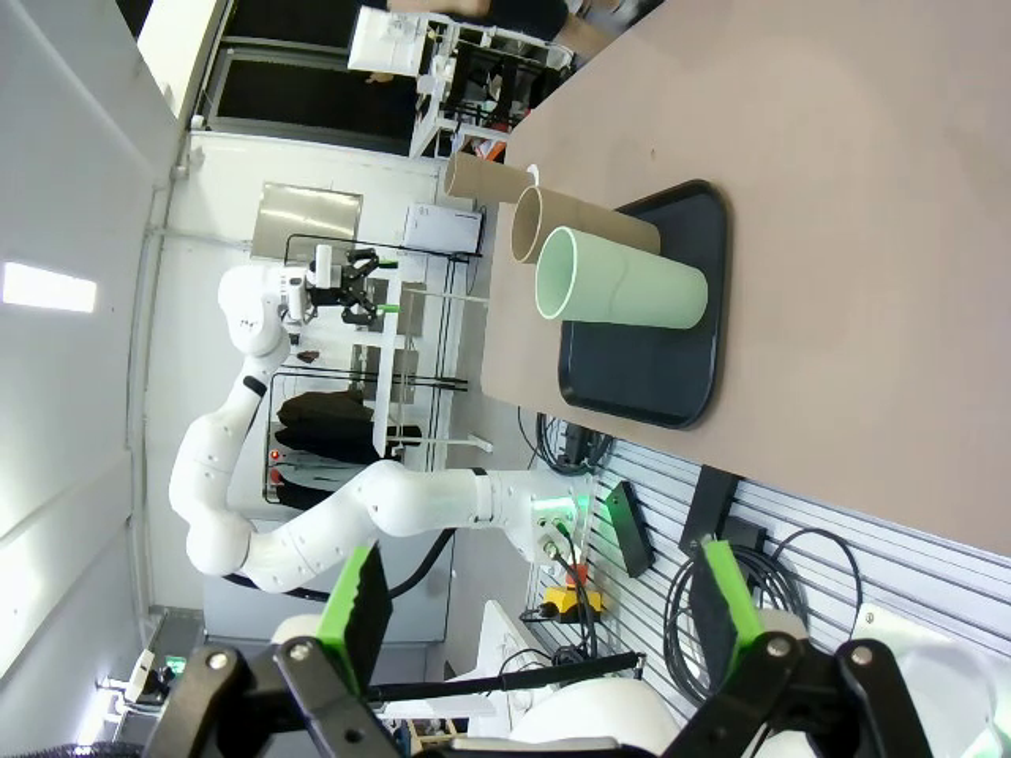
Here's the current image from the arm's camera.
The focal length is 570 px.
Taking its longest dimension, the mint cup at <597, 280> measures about 6.8 inches.
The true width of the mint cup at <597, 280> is 2.9 inches.
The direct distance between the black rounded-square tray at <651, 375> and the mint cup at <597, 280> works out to 7.3 inches.
